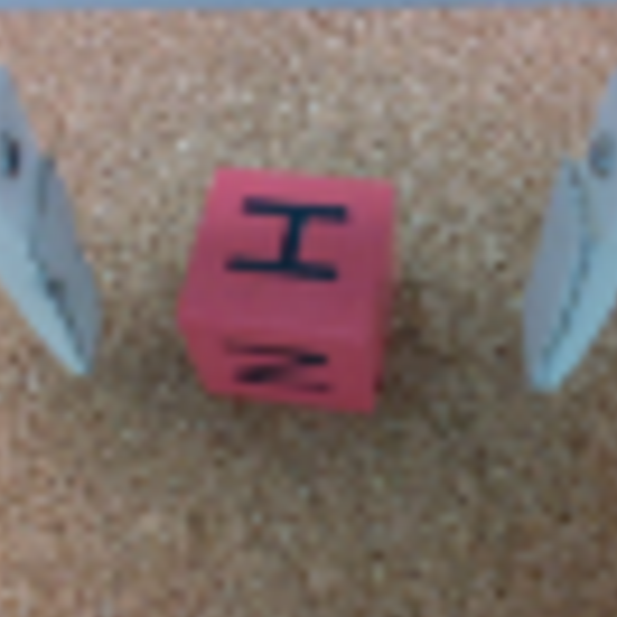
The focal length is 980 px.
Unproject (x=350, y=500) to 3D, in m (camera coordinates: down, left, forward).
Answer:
(0.037, -0.008, 0.189)

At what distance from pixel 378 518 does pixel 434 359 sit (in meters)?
0.036

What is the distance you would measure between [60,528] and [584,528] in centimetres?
9.9

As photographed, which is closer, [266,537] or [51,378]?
[266,537]

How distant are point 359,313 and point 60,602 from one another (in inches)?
3.07

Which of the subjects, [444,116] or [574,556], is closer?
[574,556]

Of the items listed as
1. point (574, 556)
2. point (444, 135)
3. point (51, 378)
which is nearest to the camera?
point (574, 556)

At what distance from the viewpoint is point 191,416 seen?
0.201 meters

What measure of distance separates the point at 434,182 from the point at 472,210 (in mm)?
11

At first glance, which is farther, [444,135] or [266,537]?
[444,135]

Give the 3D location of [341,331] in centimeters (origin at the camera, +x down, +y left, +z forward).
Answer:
(0.4, -0.6, 16.9)

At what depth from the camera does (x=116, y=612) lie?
18.2 centimetres

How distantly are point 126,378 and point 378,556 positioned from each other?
0.211 feet

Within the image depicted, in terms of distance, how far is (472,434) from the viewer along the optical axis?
0.193m

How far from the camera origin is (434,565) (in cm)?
18.1

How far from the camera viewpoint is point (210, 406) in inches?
7.92

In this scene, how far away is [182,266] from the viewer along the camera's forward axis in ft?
0.718

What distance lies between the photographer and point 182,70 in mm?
248

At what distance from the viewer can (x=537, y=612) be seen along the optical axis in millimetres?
176

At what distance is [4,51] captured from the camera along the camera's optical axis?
0.838 ft

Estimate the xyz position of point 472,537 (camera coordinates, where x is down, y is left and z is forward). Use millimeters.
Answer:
(43, -31, 183)

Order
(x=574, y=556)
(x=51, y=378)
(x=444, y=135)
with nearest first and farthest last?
(x=574, y=556) → (x=51, y=378) → (x=444, y=135)

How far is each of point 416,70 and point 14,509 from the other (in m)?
0.138
